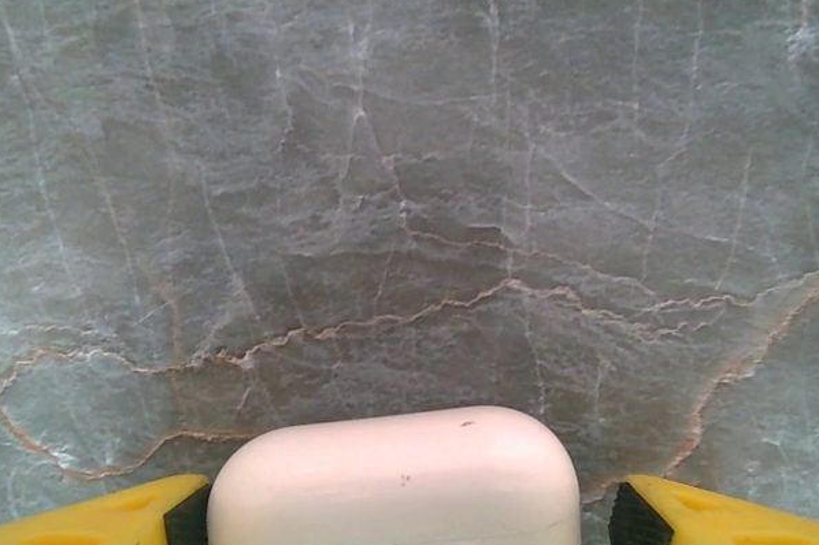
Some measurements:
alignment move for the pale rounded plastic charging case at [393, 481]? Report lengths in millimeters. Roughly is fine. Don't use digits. left: three millimetres, then up: fifteen millimetres
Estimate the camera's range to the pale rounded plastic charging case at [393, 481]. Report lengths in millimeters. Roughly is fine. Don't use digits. seventy-seven millimetres
